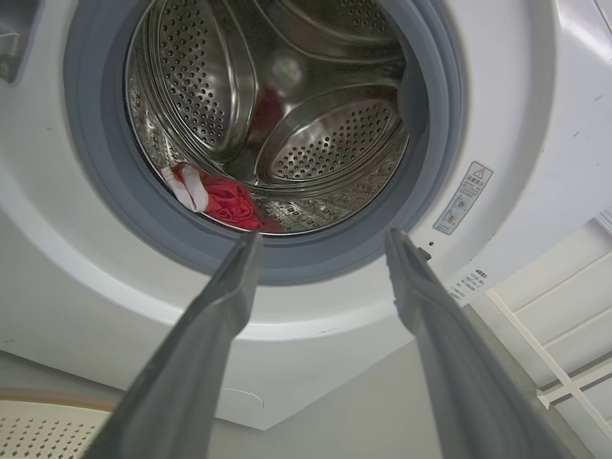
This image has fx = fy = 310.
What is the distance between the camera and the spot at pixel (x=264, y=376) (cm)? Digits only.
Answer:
47.1
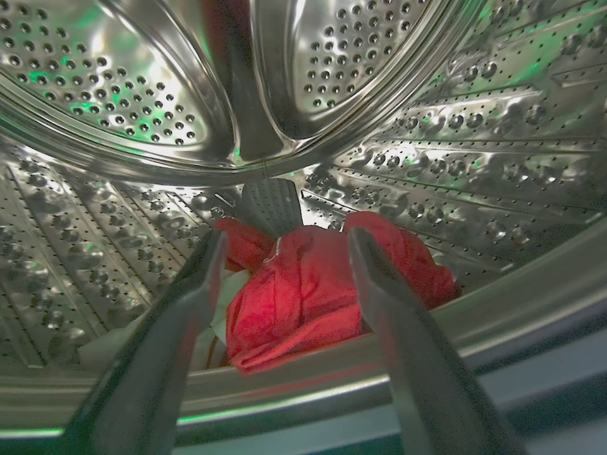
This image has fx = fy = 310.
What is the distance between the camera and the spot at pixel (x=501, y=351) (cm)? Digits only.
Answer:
12.6
